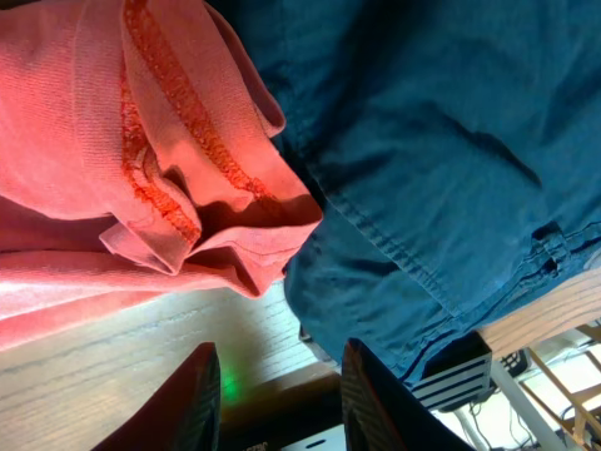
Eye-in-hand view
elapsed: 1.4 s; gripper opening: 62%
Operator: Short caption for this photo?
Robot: Clothes on a wooden table
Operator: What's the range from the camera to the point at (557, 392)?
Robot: about 2.044 metres
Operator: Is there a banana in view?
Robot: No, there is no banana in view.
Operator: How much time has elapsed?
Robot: The elapsed time is 1.4 s.
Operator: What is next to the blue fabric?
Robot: A coral-red piece of fabric lies next to the blue fabric.
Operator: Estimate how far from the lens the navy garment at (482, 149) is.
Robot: about 0.152 metres
